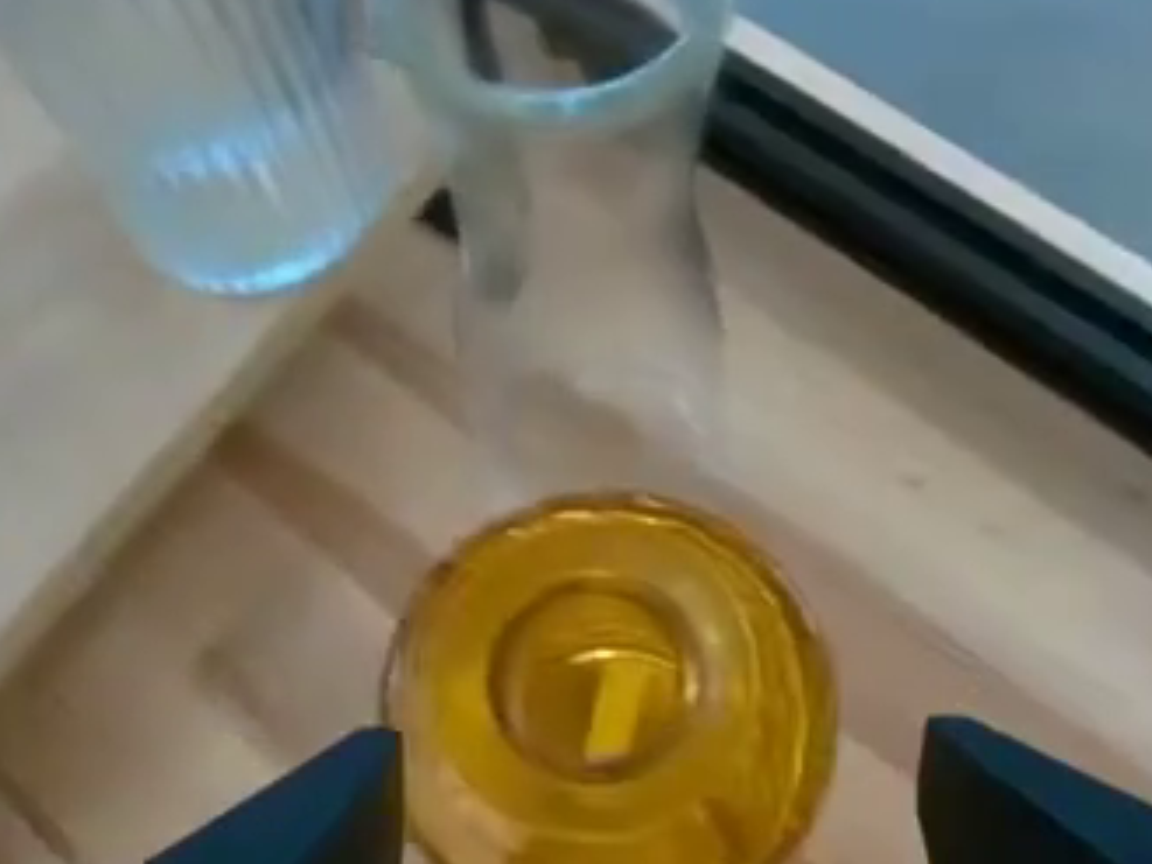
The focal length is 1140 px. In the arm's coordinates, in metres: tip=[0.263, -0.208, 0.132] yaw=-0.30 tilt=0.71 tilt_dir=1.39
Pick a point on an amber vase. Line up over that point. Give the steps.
Amber vase: pixel (611, 708)
Where the gripper would land: (672, 834)
Error right in the picture ≈ -0.008 m
Error up in the picture ≈ 0.015 m
Picture right, in the arm's axes = (cos(yaw), sin(yaw)) = (cos(-0.30), sin(-0.30)) = (0.955, -0.296)
Picture up, in the arm's axes = (-sin(yaw), cos(yaw)) = (0.296, 0.955)
Move = error right · picture right + error up · picture up = -0.008 · (0.955, -0.296) + 0.015 · (0.296, 0.955) = (-0.003, 0.017) m
Goal = tip + move = (0.263, -0.208) + (-0.003, 0.017) = (0.260, -0.191) m
Distance to move = √((-0.003)² + 0.017²) = 0.017 m
Lined up before the move (within 0.02 m)? 0.017 < 0.02, so yes
